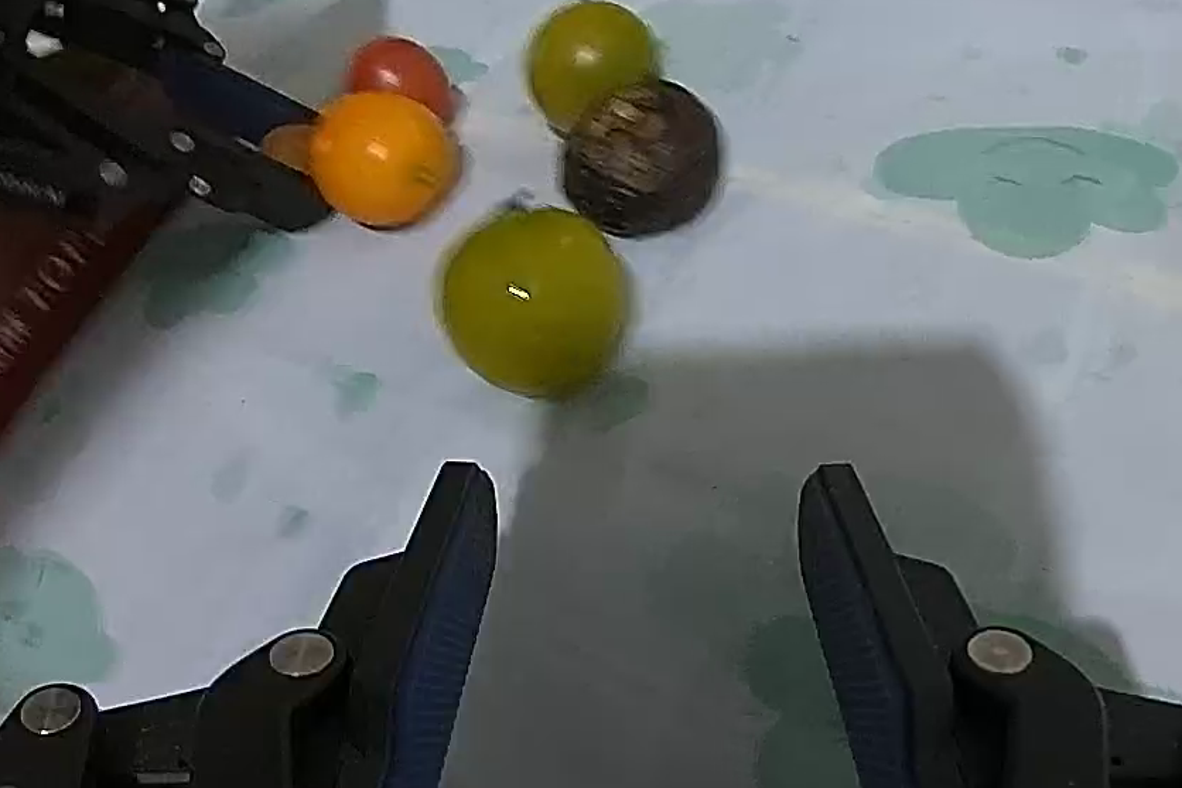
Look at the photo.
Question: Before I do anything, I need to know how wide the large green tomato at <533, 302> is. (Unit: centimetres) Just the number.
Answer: 3.5

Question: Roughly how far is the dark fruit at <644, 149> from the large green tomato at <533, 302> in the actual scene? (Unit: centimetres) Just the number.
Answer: 4.9

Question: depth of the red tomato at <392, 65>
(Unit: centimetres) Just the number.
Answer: 24.1

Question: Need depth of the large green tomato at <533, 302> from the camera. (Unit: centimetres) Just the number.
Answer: 15.7

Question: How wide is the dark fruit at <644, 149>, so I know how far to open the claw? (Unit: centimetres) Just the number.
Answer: 3.5

